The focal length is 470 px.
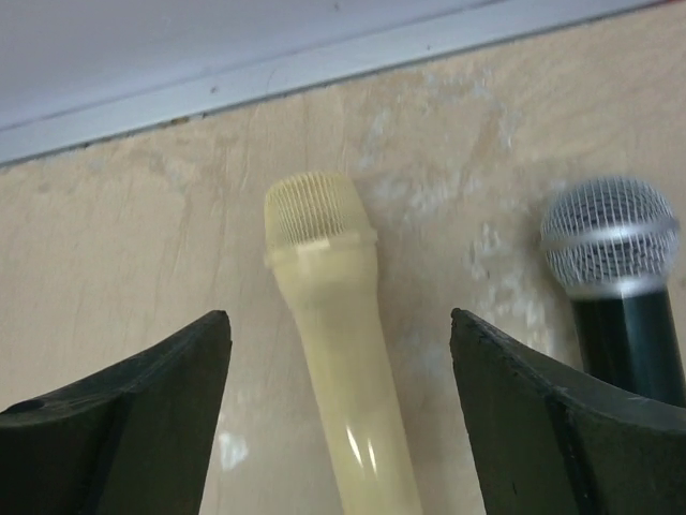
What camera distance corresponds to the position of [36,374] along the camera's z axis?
0.258m

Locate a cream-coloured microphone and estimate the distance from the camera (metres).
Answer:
[343, 355], 0.190 metres

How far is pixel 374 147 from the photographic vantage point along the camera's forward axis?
0.795 feet

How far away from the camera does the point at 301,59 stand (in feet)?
0.851

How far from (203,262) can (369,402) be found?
0.120 meters

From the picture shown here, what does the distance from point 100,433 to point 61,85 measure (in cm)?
26.5

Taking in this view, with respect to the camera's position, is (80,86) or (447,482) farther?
(80,86)

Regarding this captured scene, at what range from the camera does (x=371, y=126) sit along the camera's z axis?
9.61 inches

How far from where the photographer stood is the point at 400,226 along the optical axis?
235 mm

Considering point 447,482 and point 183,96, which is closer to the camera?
point 447,482

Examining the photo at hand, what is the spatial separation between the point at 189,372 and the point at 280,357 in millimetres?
136

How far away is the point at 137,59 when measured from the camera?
0.257m

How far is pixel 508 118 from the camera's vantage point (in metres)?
0.233

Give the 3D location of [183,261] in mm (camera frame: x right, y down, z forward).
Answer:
(-86, 2, 252)

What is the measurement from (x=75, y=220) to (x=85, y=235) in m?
0.011

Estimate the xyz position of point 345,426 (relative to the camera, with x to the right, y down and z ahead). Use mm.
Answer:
(1, 69, 188)

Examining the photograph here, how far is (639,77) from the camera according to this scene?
0.225 metres

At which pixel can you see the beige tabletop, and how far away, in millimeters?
(72,247), 264 millimeters

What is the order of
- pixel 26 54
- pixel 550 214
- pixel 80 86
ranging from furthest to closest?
pixel 80 86
pixel 26 54
pixel 550 214
